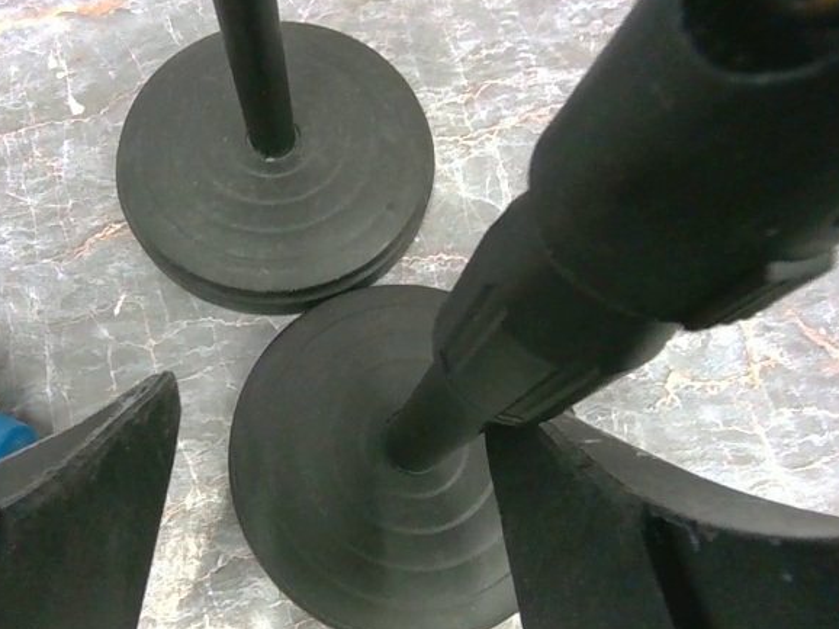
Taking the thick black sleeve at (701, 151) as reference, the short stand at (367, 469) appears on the left side in the photo.
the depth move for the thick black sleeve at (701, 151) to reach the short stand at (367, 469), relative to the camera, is farther
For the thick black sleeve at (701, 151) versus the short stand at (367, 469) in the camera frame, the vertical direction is up.
